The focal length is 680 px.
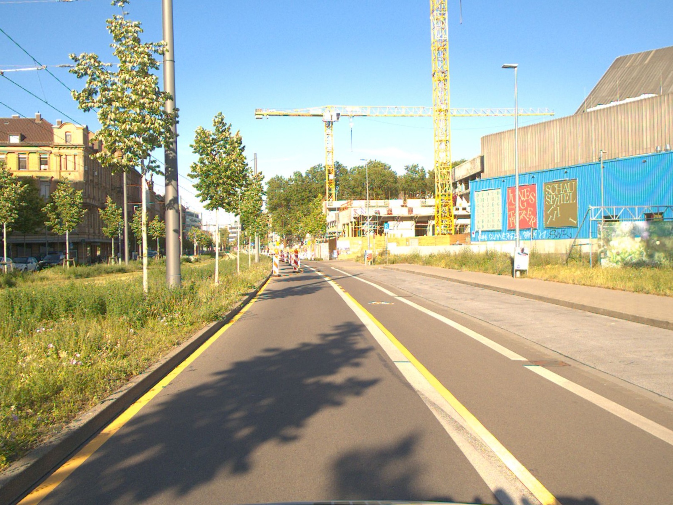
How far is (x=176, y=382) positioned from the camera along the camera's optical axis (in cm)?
784

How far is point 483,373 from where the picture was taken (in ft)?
28.7

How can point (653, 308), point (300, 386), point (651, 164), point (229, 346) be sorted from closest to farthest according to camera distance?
point (300, 386) < point (229, 346) < point (653, 308) < point (651, 164)

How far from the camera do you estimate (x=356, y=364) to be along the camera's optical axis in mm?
9156

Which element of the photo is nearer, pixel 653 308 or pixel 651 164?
pixel 653 308

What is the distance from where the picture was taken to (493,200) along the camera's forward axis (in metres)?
75.0

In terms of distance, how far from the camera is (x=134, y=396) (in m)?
6.92

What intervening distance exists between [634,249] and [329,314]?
18297mm

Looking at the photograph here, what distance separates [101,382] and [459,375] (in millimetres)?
4250

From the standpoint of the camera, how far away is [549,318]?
14.9 m

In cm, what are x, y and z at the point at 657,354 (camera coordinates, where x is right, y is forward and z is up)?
(469, 997, -143)

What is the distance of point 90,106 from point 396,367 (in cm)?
850

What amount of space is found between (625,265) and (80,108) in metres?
19.1

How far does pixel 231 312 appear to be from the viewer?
51.2ft

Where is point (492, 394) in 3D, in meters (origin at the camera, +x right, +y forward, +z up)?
(1.69, 7.39, -1.47)

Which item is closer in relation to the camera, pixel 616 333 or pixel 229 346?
pixel 229 346

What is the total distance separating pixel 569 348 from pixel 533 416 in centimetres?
479

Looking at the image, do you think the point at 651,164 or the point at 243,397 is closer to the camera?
the point at 243,397

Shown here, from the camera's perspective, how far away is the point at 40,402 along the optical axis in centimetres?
651

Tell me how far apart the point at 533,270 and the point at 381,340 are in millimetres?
18612

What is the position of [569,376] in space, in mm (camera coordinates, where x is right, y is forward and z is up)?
(2939, 8589, -1489)

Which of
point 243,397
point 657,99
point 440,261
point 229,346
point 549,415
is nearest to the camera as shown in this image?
point 549,415

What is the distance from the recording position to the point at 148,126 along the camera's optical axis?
43.0 ft
